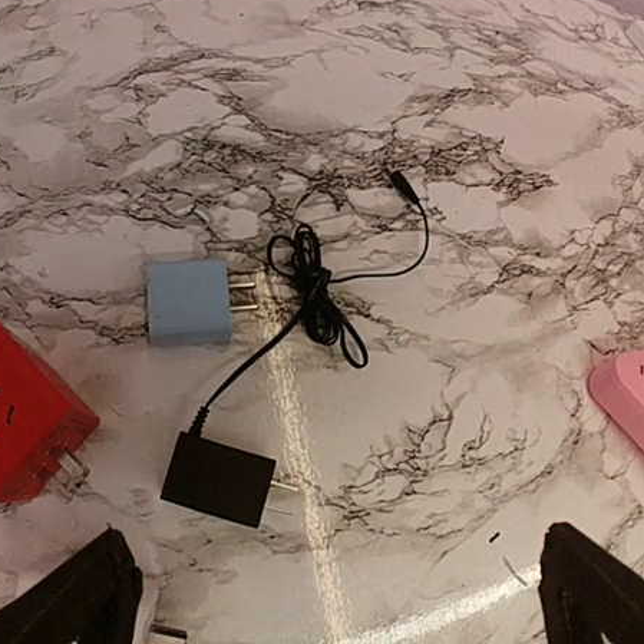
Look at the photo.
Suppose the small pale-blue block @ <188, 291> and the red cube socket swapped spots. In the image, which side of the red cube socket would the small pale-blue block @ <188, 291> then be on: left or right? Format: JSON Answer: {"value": "left"}
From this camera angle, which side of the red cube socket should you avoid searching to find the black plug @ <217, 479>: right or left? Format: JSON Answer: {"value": "left"}
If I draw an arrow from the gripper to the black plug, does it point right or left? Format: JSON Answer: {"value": "left"}
